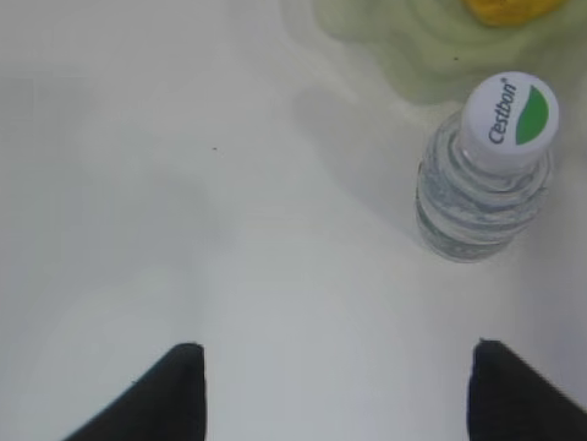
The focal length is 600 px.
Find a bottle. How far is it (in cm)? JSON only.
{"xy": [486, 169], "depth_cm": 22.1}
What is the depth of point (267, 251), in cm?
39.3
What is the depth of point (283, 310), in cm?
38.4
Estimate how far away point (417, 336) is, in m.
0.369
